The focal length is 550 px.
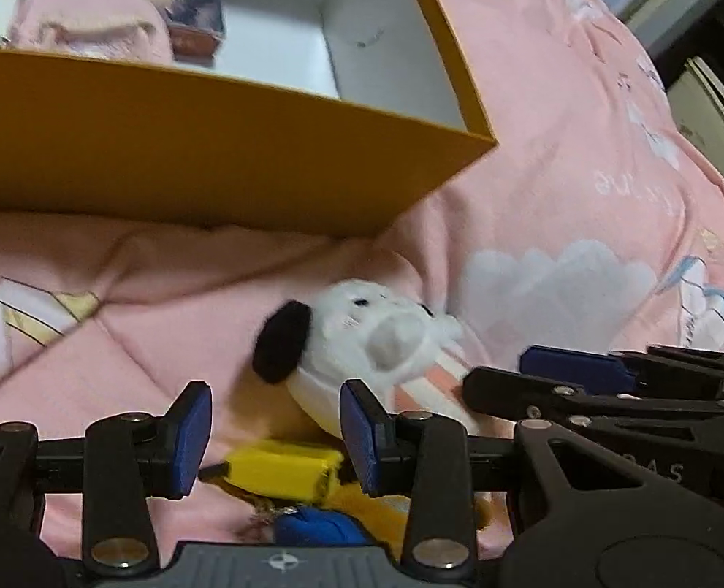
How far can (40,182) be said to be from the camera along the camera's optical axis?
0.198 m

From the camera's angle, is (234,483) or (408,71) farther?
(408,71)

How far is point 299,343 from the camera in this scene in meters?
0.225

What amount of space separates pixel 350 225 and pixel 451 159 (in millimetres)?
72

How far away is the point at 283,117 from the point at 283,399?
0.129m

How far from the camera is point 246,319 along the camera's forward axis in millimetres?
260

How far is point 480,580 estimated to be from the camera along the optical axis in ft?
0.194

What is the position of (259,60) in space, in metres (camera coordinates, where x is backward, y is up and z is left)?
(-0.342, 0.162, 0.068)

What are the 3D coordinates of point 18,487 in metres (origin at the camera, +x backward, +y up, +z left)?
(-0.065, -0.031, 0.051)

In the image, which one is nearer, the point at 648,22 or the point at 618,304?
the point at 618,304

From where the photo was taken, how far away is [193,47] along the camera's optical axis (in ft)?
0.968

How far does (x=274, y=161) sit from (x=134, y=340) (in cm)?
10.2

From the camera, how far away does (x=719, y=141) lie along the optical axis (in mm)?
1457

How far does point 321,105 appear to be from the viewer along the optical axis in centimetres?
19.8

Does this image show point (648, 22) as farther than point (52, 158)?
Yes

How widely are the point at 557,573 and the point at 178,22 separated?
1.060 feet

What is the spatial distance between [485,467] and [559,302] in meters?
0.219

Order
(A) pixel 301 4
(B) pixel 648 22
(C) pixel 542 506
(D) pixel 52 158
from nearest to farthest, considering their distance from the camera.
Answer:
(C) pixel 542 506 → (D) pixel 52 158 → (A) pixel 301 4 → (B) pixel 648 22

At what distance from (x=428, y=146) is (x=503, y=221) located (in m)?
0.091

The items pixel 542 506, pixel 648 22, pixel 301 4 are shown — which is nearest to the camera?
pixel 542 506

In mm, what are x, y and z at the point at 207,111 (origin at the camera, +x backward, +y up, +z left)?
(-186, 68, 57)

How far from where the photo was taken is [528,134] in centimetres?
35.9

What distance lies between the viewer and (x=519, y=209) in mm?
319
